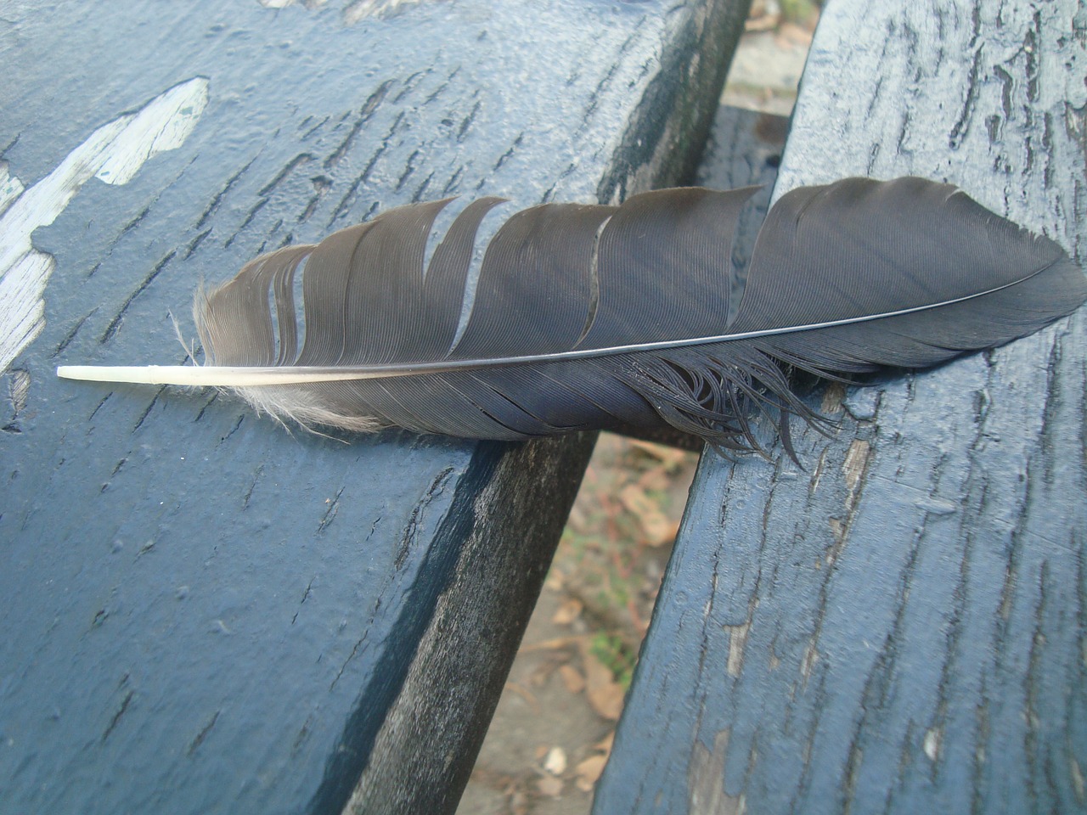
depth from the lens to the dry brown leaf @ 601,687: 519 millimeters.
